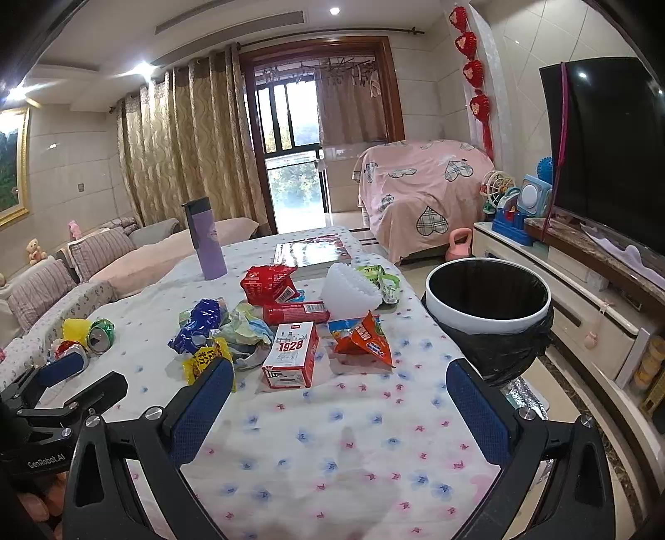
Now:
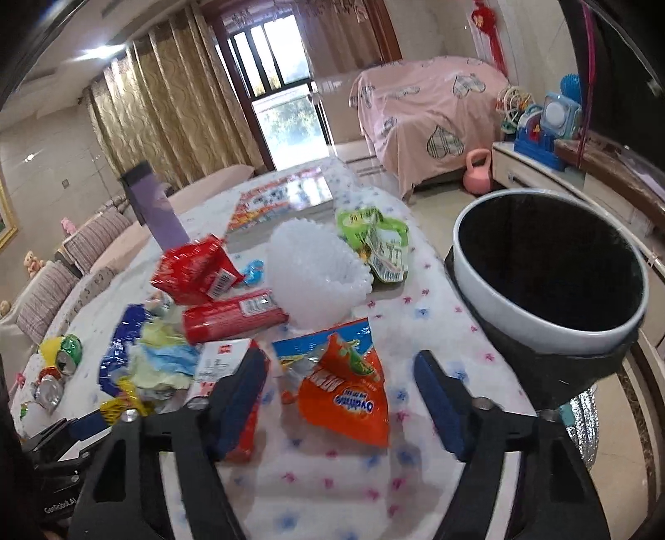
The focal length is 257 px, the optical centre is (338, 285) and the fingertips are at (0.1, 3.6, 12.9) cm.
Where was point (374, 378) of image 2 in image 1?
[384, 339]
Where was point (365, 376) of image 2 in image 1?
[381, 337]
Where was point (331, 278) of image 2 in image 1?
[364, 292]
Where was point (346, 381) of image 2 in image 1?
[372, 337]
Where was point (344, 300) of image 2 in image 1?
[368, 305]
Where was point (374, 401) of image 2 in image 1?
[383, 352]
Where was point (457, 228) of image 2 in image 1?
[429, 279]
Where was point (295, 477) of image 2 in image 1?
[344, 385]
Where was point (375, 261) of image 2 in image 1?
[382, 291]
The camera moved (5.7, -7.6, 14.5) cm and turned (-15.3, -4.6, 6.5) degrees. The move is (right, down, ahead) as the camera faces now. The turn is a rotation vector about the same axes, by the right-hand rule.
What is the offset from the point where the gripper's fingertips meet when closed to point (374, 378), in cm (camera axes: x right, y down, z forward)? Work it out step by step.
In image 1: (384, 339)
Lens distortion: small
With the camera's turn undone = (384, 339) rotated by (15.3, 4.6, -6.5) degrees = (407, 263)
Parallax in y = 263 - 378 = -115 px
Pixels from centre = 263 - 285 = -22 px
Depth = (focal length * move down - pixels from centre * move ahead) / parallax = (257 * (-7.6) - (-22) * 14.5) / (-115) = (-1953.2 - (-319)) / (-115) = -1634.2 / (-115) = 14.2 cm
Right of the camera: about 2.1 cm
Down from the camera: about 5.4 cm
Offset = (right, down, depth) - fingertips = (2.1, 5.4, 14.2) - (0.1, 3.6, 12.9) = (2.0, 1.8, 1.3) cm
If I closed now, would that point be between the fingertips? no
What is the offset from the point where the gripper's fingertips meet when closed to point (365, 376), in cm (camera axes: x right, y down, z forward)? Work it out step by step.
In image 1: (381, 337)
Lens distortion: small
With the camera's turn undone = (381, 337) rotated by (15.3, 4.6, -6.5) degrees = (404, 262)
Parallax in y = 262 - 376 = -114 px
Pixels from centre = 262 - 285 = -23 px
Depth = (focal length * move down - pixels from centre * move ahead) / parallax = (257 * (-7.6) - (-23) * 14.5) / (-114) = (-1953.2 - (-333.5)) / (-114) = -1619.7 / (-114) = 14.2 cm
Right of the camera: about 1.6 cm
Down from the camera: about 5.3 cm
Offset = (right, down, depth) - fingertips = (1.6, 5.3, 14.2) - (0.1, 3.6, 12.9) = (1.5, 1.7, 1.3) cm
If I closed now, would that point be between the fingertips? no
